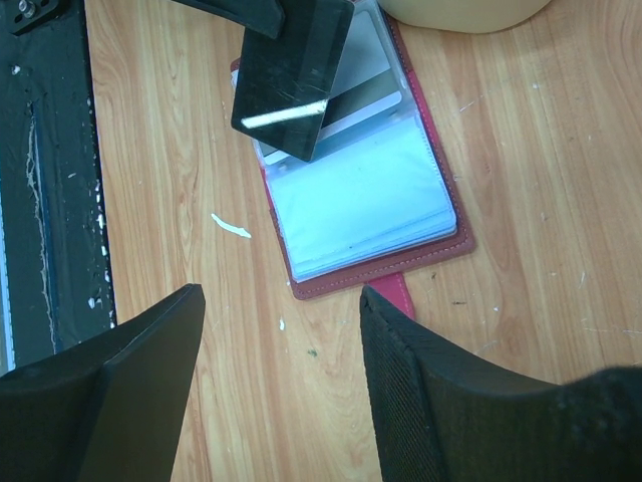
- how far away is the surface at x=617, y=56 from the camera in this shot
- 20.4 centimeters
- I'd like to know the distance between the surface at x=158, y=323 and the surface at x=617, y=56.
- 22.8 centimeters
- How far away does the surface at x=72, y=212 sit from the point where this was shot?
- 33.3 centimeters
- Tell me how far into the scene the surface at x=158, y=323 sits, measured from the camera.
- 10.2 centimeters
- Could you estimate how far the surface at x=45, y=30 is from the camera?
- 35.0 centimeters
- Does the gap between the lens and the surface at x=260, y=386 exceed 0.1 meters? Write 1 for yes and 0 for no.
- 1
